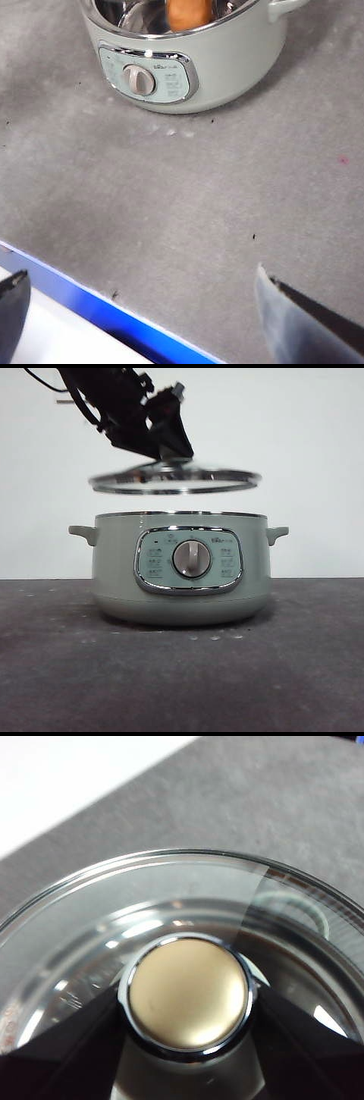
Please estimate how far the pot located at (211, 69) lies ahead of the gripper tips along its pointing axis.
13.0 inches

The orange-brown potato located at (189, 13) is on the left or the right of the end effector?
Right

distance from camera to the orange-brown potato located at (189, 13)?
18.4 inches

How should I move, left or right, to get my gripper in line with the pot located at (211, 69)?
Right

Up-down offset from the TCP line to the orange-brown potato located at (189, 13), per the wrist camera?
4.7 inches up

